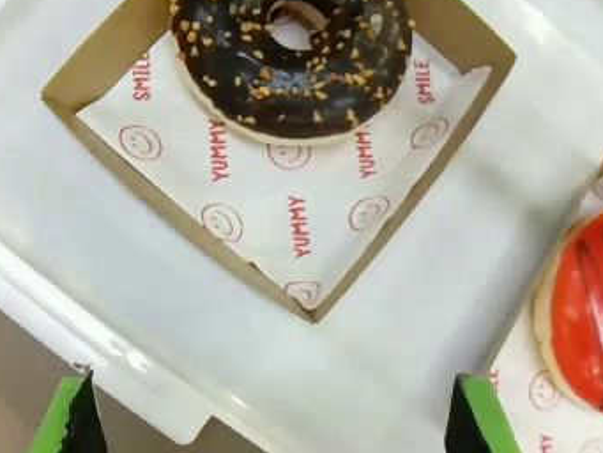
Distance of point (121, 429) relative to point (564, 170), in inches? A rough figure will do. 9 in.
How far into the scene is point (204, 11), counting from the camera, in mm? 224 mm.
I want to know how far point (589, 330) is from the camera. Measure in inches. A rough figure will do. 9 in.
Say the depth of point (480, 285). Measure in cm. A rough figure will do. 26 cm.
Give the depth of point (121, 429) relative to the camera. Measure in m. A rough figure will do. 0.23 m.
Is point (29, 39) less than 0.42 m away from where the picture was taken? Yes.
